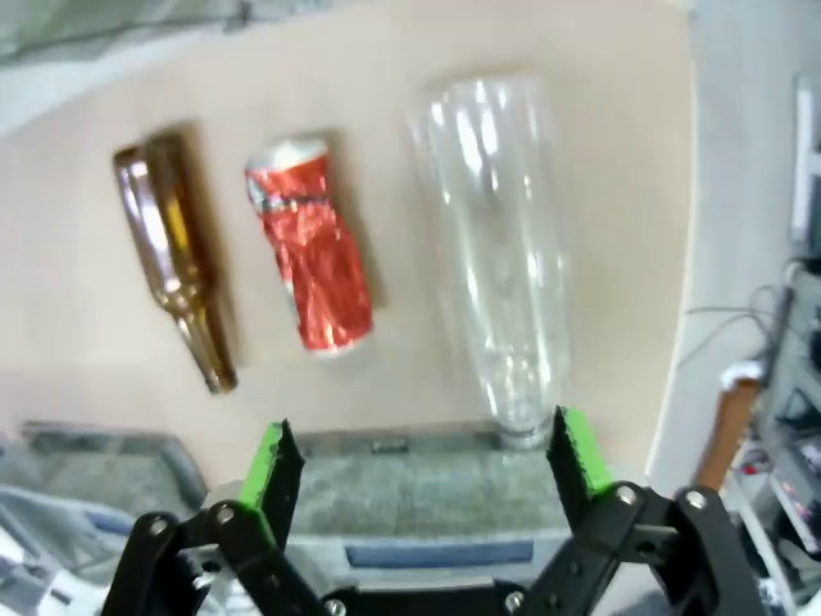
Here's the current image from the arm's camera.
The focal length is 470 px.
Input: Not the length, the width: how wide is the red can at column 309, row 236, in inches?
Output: About 1.9 in, judging by the image.
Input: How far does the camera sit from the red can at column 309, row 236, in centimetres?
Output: Roughly 26.2 cm from the viewpoint.
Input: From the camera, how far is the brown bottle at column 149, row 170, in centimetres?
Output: Its depth is about 25.1 cm.
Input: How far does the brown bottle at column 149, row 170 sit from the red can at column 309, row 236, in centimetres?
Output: That's roughly 11.5 cm.
